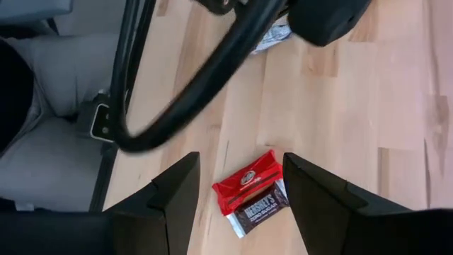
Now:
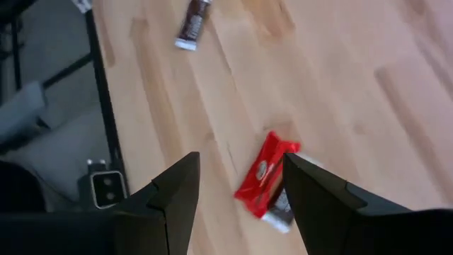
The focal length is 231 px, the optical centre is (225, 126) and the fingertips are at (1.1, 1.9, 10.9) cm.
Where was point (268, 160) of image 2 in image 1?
[257, 172]
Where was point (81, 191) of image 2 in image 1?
[78, 114]
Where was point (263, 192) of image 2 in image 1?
[240, 196]
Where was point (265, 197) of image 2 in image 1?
[239, 201]
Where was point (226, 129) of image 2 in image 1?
[234, 128]
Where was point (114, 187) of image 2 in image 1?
[111, 124]
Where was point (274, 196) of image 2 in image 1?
[247, 203]
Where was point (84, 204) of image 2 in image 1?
[79, 128]
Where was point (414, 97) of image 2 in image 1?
[399, 184]
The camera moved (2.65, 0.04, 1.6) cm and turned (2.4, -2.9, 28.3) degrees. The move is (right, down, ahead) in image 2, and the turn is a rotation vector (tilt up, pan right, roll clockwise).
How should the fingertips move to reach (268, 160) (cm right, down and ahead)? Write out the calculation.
Same point in image 1: (257, 172)
Lens distortion: small
Corrected for the turn = (257, 172) rotated by (-2.4, 2.9, -28.3) degrees = (290, 158)
Disparity in x = 290 - 268 = 22 px
Pixels from centre = 290 - 225 = 65 px
Depth = (focal length * move right - pixels from centre * move ahead) / disparity = (231 * 2.65 - 65 * 1.6) / 22 = (612.15 - 104) / 22 = 508.15 / 22 = 23.1 cm
Right of the camera = (x - centre x) * depth / focal length = (268 - 225) * 23.1 / 231 = 4.3 cm
Down from the camera = (y - centre y) * depth / focal length = (160 - 126) * 23.1 / 231 = 3.4 cm
Offset = (right, down, depth) - fingertips = (4.3, 3.4, 23.1) - (1.1, 1.9, 10.9) = (3.2, 1.5, 12.2) cm
Would closing now pinch that exact spot? no
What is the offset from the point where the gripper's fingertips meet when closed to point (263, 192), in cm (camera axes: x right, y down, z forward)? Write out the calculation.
Same point in image 1: (240, 196)
Lens distortion: small
Corrected for the turn = (240, 196) rotated by (-2.4, 2.9, -28.3) degrees = (286, 188)
Disparity in x = 286 - 263 = 23 px
Pixels from centre = 286 - 225 = 61 px
Depth = (focal length * move right - pixels from centre * move ahead) / disparity = (231 * 2.65 - 61 * 1.6) / 23 = (612.15 - 97.6) / 23 = 514.55 / 23 = 22.4 cm
Right of the camera = (x - centre x) * depth / focal length = (263 - 225) * 22.4 / 231 = 3.7 cm
Down from the camera = (y - centre y) * depth / focal length = (192 - 126) * 22.4 / 231 = 6.4 cm
Offset = (right, down, depth) - fingertips = (3.7, 6.4, 22.4) - (1.1, 1.9, 10.9) = (2.6, 4.5, 11.5) cm
Would closing now pinch that exact spot? no
